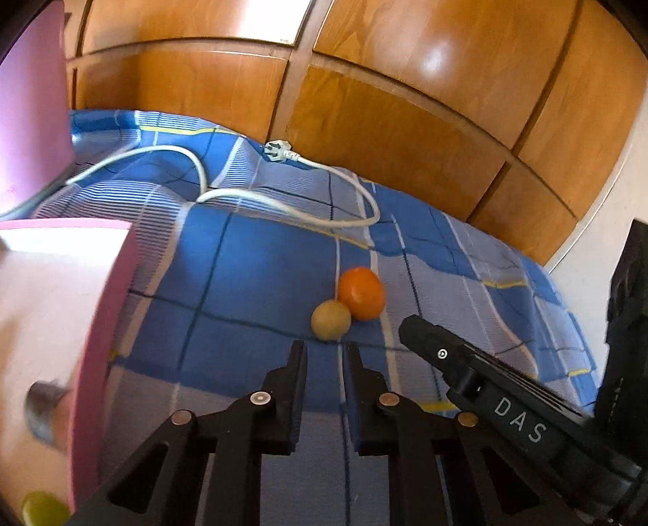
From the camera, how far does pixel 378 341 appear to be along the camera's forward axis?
179 mm

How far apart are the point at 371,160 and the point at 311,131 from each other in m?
0.099

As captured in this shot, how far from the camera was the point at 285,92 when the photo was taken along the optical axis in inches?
11.49

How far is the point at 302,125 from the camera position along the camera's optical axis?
1.066 feet

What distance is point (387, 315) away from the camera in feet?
0.656

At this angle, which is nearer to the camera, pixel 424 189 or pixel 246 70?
pixel 246 70

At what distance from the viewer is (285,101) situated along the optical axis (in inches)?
11.83

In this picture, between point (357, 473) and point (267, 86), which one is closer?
point (357, 473)

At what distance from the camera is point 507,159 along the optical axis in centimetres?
35.2

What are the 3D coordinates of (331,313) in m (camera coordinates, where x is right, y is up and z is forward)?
(0.005, -0.032, 0.161)

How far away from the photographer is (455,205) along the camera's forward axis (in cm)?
42.3

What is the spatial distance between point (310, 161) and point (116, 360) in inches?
12.17

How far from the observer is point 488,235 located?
0.419 metres

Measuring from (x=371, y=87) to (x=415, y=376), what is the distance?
13.55 inches

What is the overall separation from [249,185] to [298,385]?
0.739ft

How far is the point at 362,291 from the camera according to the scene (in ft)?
0.584

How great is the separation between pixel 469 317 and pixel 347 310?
0.153 metres

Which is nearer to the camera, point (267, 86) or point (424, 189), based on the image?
point (267, 86)

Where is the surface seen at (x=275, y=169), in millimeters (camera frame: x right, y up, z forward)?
(-60, 118, 306)

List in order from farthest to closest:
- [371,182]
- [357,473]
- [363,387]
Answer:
[371,182] > [357,473] > [363,387]

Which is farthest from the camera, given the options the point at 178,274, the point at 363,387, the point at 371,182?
the point at 371,182

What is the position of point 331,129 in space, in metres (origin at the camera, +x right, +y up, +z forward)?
(0.010, 0.189, 0.331)

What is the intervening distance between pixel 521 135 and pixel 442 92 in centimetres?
17.9
